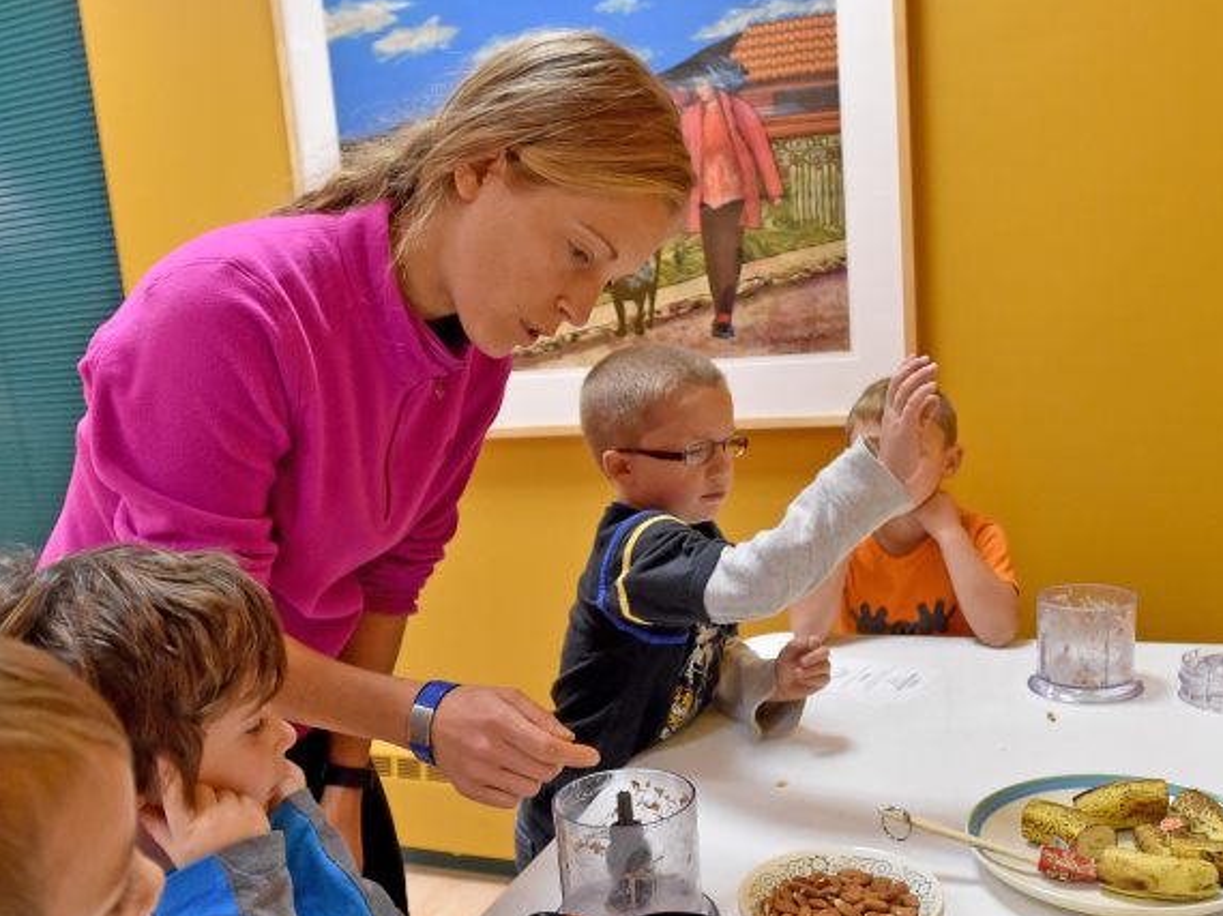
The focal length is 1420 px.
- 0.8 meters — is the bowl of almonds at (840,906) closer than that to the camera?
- No.
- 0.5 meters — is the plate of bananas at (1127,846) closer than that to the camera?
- No.
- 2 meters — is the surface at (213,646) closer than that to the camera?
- Yes.
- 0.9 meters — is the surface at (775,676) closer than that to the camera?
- No.
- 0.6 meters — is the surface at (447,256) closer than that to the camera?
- No.
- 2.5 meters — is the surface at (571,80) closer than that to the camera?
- Yes.
